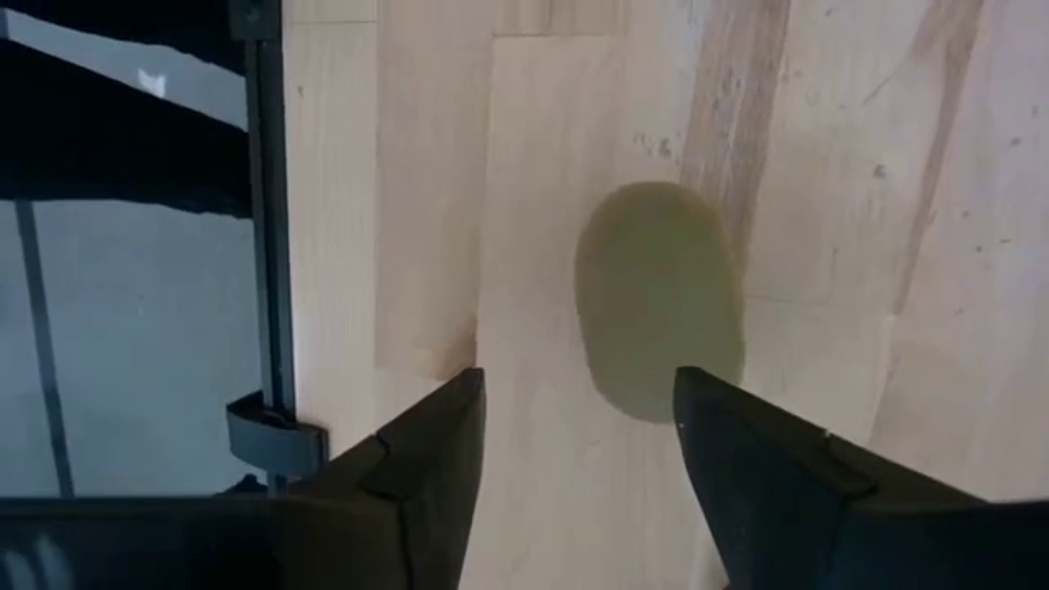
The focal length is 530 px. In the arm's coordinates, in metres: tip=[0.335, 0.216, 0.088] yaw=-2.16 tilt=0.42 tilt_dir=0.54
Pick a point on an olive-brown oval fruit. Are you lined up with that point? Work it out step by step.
Olive-brown oval fruit: pixel (659, 304)
Where the gripper would land: (623, 337)
Error right in the picture ≈ 0.009 m
Error up in the picture ≈ 0.010 m
Picture right, in the arm's axes = (cos(yaw), sin(yaw)) = (cos(-2.16), sin(-2.16)) = (-0.556, -0.831)
Picture up, in the arm's axes = (-sin(yaw), cos(yaw)) = (0.831, -0.556)
Move = error right × picture right + error up × picture up = 0.009 × (-0.556, -0.831) + 0.010 × (0.831, -0.556) = (0.003, -0.013) m
Goal = tip + move = (0.335, 0.216) + (0.003, -0.013) = (0.338, 0.203) m
Length of the move = √(0.003² + (-0.013)²) = 0.013 m
Lined up (within 0.02 m)? 0.013 < 0.02, so yes
